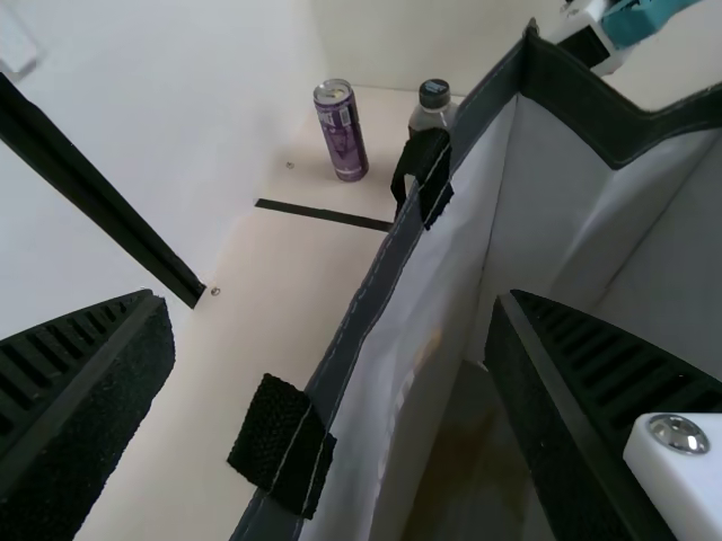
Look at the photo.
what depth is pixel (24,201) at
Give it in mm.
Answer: 396
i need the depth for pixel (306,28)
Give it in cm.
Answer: 74.7
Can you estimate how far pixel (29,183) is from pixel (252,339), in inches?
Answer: 12.1
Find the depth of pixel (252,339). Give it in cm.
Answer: 59.6
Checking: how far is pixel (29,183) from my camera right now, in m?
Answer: 0.397
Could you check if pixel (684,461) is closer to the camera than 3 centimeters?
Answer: No
